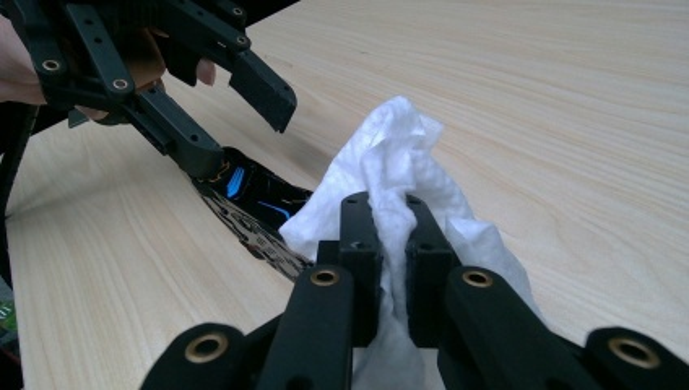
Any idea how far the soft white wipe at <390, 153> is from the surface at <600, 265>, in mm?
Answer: 132
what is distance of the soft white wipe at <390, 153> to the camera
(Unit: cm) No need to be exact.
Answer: 10
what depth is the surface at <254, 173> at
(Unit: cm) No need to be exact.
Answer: 16
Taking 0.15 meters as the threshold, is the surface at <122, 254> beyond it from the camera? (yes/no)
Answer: Yes
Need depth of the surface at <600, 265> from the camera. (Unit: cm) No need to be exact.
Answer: 16
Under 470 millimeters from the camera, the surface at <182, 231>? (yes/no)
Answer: Yes
